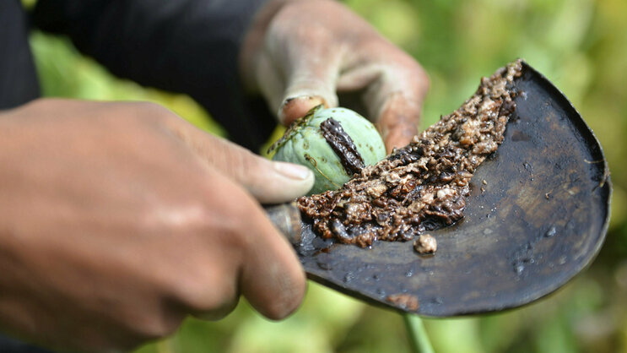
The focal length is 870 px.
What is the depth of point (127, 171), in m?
0.305
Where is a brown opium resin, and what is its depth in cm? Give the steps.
Position in the image: (419, 173)
Edge pixels: (325, 237), (521, 68)
Size in pixels = sqrt((521 - 325)^2 + (237 - 68)^2) = 259 px
Real size: about 11.8 cm
Distance = focal length * real size / size in pixels = 870 * 11.8 / 259 = 39.6 cm
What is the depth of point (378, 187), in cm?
39.1
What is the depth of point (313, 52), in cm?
49.1
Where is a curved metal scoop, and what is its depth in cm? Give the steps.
Position in the image: (496, 223)
Edge pixels: (362, 299), (602, 154)
Size in pixels = sqrt((602 - 362)^2 + (299 - 154)^2) = 280 px
Real size: about 11.8 cm
Distance = focal length * real size / size in pixels = 870 * 11.8 / 280 = 36.7 cm
